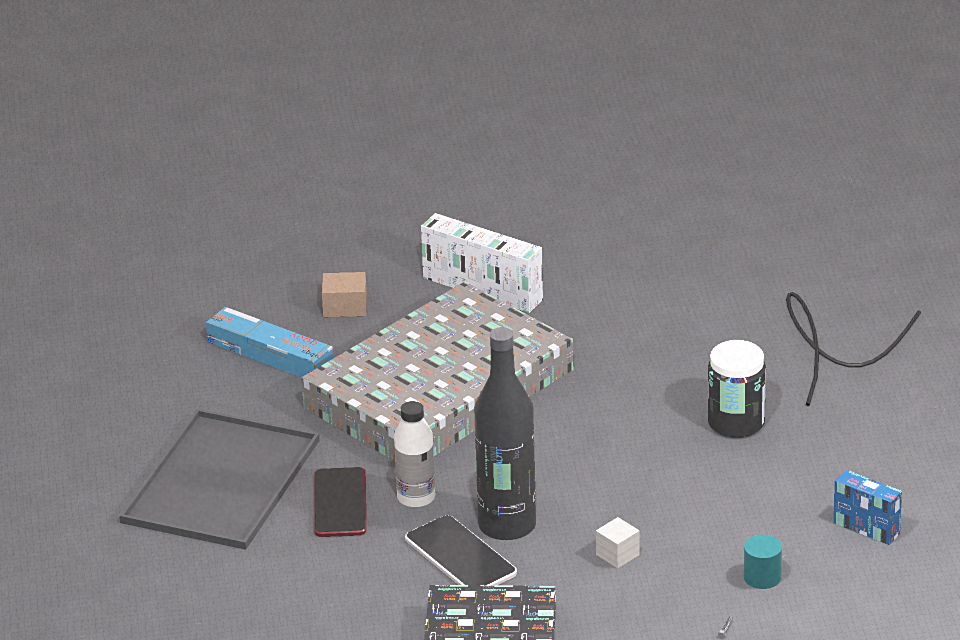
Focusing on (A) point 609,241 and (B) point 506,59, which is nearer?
(A) point 609,241

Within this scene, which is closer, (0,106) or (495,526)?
(495,526)

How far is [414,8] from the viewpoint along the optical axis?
6160mm

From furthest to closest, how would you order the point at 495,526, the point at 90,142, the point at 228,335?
the point at 90,142 → the point at 228,335 → the point at 495,526

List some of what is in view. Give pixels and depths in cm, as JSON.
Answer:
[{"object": "tray", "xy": [220, 479], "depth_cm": 514.1}, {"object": "phone", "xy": [340, 502], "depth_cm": 508.4}]

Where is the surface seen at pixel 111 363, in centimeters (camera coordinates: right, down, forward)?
(-51.3, 6.1, 537.4)

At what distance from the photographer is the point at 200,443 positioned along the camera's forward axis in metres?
5.209

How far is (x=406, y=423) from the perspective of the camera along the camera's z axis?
5.025 meters

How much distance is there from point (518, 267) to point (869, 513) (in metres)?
0.701

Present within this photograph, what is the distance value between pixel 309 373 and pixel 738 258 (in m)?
0.692

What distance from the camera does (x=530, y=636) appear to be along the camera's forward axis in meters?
4.805

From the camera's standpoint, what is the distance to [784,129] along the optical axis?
5830 millimetres

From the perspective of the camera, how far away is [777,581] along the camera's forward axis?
4926 millimetres

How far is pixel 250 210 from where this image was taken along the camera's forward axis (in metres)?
5.686

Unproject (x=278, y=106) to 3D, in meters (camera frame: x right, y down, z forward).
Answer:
(-0.309, -0.328, 5.925)

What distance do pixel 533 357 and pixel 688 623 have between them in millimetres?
549

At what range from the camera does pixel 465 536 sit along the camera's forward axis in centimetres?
501.7

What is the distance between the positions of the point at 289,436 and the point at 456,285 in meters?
0.414
